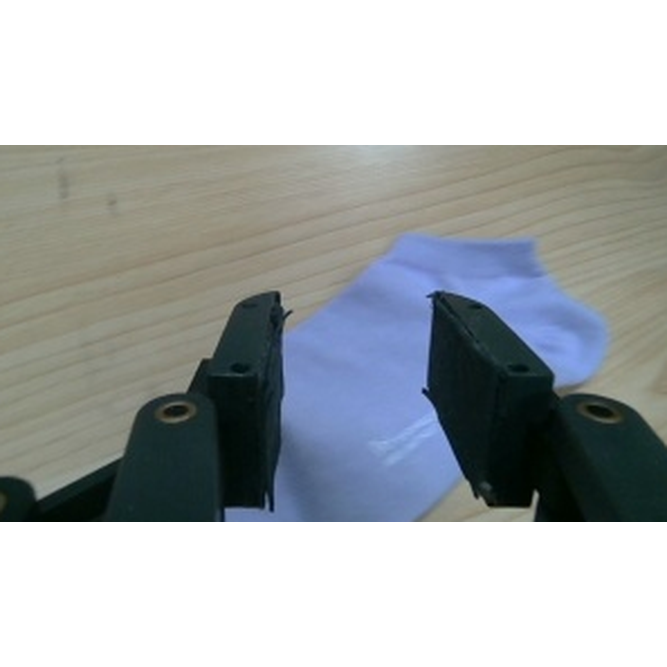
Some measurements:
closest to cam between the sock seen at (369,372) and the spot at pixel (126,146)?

The sock seen at (369,372).

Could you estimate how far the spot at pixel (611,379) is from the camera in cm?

20.5 cm.

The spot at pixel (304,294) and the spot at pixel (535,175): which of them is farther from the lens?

The spot at pixel (535,175).

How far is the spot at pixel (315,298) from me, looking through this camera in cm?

20.7 cm.

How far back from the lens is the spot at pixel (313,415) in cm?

17.4 cm.

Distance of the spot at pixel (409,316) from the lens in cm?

20.0 cm.

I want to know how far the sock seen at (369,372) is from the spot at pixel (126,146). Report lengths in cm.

17.1 cm.

